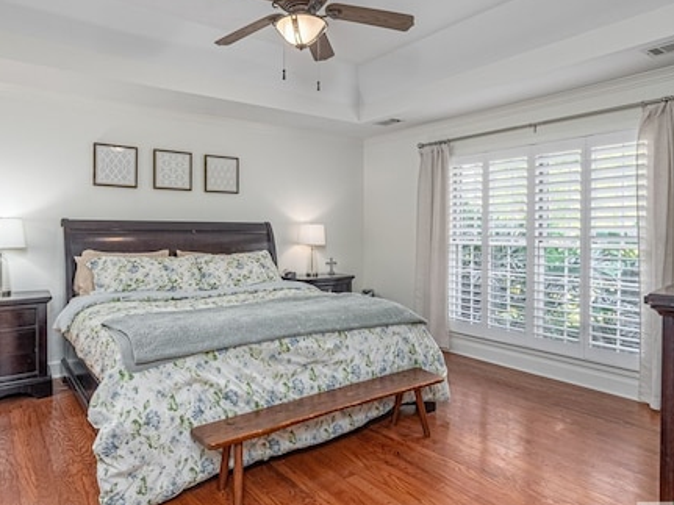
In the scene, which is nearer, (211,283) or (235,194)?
(211,283)

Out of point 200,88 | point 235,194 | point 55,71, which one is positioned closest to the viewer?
point 55,71

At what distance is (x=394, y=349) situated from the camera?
3.29 m

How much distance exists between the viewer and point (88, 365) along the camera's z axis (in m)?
2.92

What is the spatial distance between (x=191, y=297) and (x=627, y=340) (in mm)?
3411

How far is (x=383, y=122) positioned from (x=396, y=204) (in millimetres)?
1036

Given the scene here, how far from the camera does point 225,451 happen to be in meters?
2.40

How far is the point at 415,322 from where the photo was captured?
3469mm

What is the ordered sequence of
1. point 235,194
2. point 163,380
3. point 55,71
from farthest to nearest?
point 235,194 → point 55,71 → point 163,380

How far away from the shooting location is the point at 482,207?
4958 mm

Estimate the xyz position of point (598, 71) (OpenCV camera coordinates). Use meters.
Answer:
(1.92, -1.35, 3.71)

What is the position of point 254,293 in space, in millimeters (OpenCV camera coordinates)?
(-703, 338, 4028)

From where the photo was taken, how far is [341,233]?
6072 millimetres

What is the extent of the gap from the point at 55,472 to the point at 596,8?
170 inches

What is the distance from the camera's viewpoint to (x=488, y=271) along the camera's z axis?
492cm

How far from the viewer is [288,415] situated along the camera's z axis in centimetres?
246

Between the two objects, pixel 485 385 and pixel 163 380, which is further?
pixel 485 385

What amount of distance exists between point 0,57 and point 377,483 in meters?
3.64

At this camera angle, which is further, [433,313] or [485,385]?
[433,313]

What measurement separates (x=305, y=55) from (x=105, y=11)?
69.4 inches

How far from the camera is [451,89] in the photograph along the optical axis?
434 centimetres

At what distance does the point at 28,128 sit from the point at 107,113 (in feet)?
2.20

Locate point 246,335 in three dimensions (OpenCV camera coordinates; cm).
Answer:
(-50, 45, 263)
